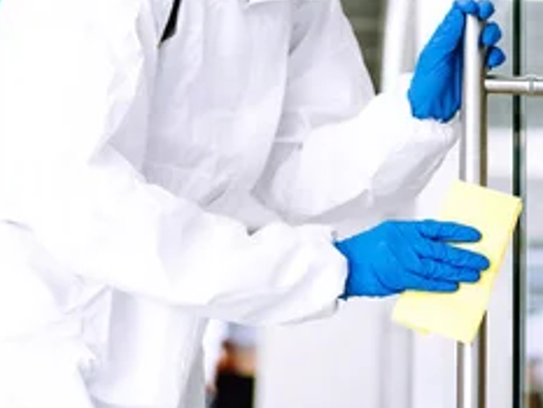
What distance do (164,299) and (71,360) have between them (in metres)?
0.19

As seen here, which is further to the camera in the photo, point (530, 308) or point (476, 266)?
point (530, 308)

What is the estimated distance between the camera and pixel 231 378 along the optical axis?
12.0 meters

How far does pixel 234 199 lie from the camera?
1.90 m

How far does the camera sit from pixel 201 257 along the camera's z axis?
5.17 feet

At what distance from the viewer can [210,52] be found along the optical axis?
1793 mm

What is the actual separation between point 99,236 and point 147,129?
0.82ft

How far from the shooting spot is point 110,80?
156 cm

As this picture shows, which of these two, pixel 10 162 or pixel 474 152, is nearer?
pixel 474 152

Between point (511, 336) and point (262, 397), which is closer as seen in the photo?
point (511, 336)

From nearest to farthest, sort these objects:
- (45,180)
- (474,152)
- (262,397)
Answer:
(474,152)
(45,180)
(262,397)

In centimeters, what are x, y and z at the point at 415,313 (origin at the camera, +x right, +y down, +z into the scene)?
(14, 10, 127)

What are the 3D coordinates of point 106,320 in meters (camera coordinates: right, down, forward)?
(-0.22, 0.15, 1.73)

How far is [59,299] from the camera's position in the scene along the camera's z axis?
1.72 meters

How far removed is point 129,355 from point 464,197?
26.0 inches

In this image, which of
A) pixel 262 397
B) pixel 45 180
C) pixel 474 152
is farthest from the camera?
pixel 262 397

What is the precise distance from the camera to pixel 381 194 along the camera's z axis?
6.19 ft

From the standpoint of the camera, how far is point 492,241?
4.23 ft

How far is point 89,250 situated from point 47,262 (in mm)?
180

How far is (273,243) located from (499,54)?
0.37 m

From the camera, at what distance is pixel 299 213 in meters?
1.97

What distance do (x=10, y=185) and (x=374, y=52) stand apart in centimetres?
689

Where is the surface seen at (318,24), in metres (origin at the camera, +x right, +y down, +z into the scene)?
(0.07, -0.27, 2.02)
